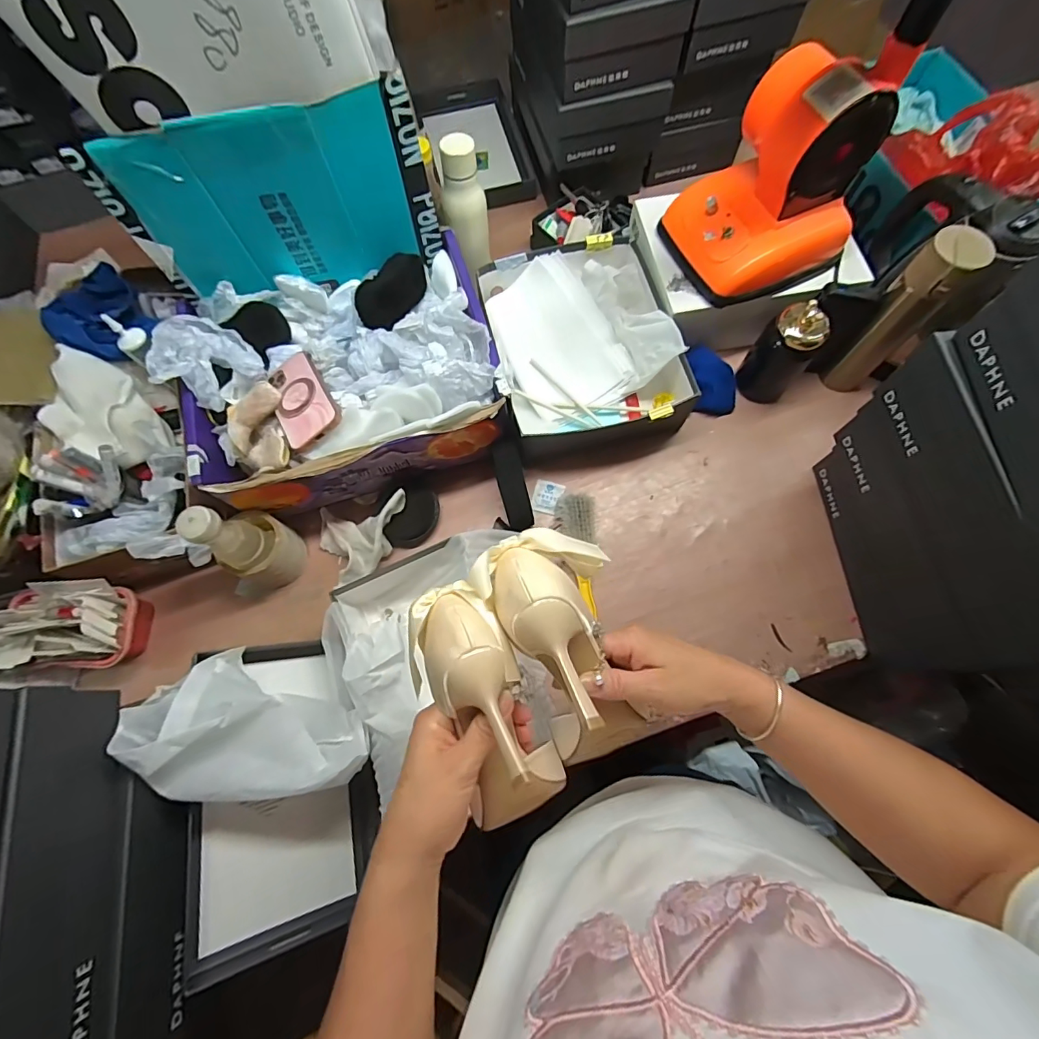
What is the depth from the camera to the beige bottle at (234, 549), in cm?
61.1
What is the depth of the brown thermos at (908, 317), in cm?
64.8
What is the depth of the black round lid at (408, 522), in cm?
67.9
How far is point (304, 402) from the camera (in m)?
0.61
